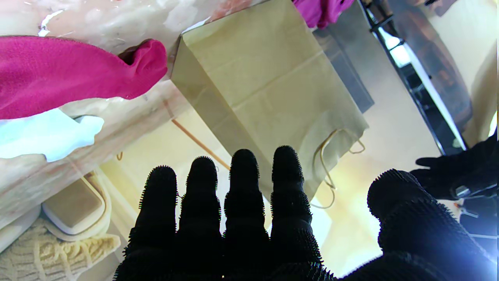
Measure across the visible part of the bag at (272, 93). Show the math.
Physical span ≈ 26.1 cm
Opposite edges: (215, 21), (331, 168)
Span in pixels = √((331 − 215)² + (168 − 21)²) = 187 px
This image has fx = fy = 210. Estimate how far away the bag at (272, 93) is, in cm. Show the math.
Depth = focal length × physical span / span in pixels = 210 × 26.1 / 187 = 29.3 cm
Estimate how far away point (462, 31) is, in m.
1.49
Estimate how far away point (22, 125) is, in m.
0.20
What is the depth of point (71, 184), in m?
0.51
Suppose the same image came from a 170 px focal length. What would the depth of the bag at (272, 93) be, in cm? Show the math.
Depth = focal length × physical span / span in pixels = 170 × 26.1 / 187 = 23.7 cm
